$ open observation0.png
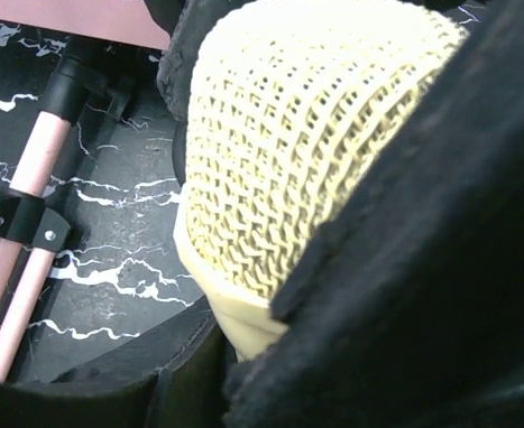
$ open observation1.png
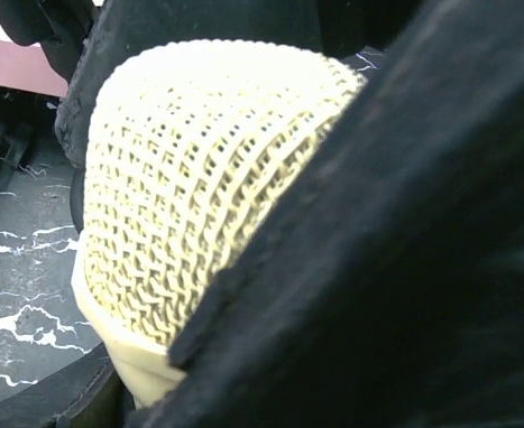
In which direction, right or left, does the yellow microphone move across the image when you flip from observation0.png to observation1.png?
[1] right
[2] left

2

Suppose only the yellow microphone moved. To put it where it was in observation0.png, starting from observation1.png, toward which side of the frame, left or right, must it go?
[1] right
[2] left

1

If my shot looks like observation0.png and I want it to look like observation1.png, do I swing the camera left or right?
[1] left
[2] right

2

